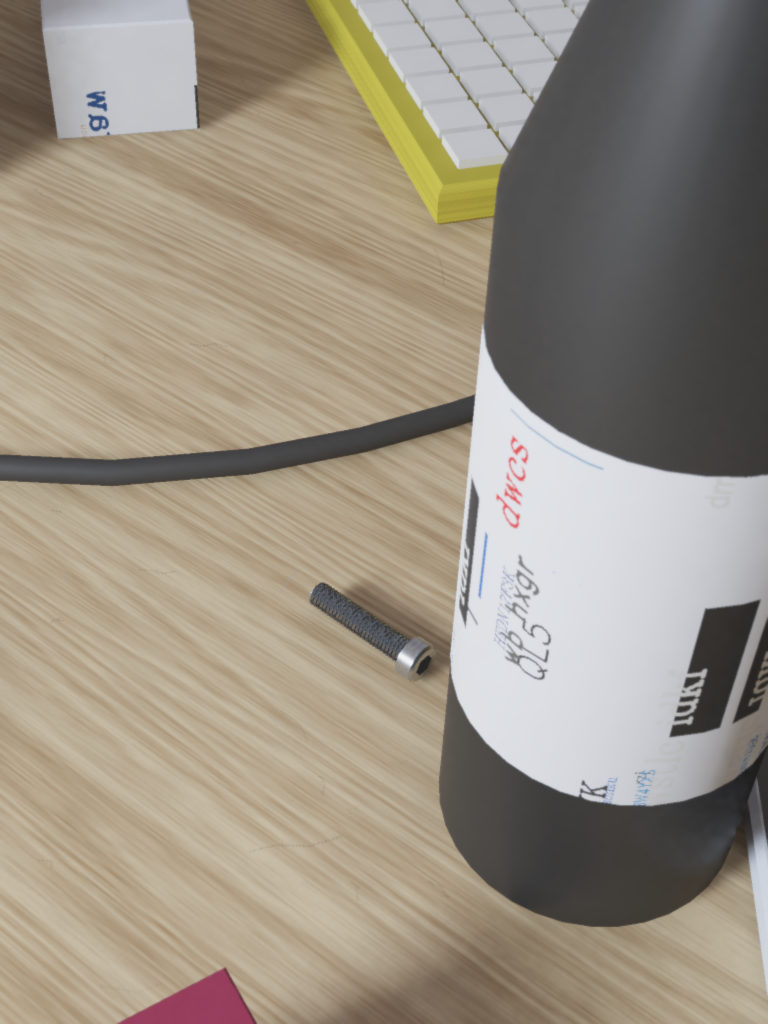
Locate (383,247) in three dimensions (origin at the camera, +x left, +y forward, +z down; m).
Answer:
(0.000, 0.427, -0.080)

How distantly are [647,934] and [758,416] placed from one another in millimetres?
126

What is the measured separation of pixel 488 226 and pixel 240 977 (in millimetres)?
256

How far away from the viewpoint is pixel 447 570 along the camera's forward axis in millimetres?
331

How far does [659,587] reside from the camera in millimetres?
201

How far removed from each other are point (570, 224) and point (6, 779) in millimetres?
174

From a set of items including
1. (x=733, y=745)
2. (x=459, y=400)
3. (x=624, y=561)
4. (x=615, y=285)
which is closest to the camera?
(x=615, y=285)

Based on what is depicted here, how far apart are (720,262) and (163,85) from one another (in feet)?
1.090

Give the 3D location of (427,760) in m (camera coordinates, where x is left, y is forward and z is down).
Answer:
(-0.009, 0.292, 0.051)

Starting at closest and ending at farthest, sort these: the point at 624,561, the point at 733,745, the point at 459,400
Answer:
the point at 624,561 < the point at 733,745 < the point at 459,400

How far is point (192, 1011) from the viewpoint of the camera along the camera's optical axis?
216mm

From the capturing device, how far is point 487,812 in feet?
0.848

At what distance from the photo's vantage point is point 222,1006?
0.217 metres

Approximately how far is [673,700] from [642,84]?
0.097 meters

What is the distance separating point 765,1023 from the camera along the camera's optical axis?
25.3 centimetres

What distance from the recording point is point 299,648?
313 millimetres

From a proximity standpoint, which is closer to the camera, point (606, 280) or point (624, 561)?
point (606, 280)

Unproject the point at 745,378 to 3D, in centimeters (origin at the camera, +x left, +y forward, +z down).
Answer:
(-4.5, 17.5, -1.6)

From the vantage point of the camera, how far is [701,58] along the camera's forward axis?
0.523 ft

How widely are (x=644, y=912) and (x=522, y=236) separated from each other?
0.461 feet

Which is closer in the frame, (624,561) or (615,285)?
(615,285)

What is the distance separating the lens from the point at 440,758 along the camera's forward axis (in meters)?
0.293
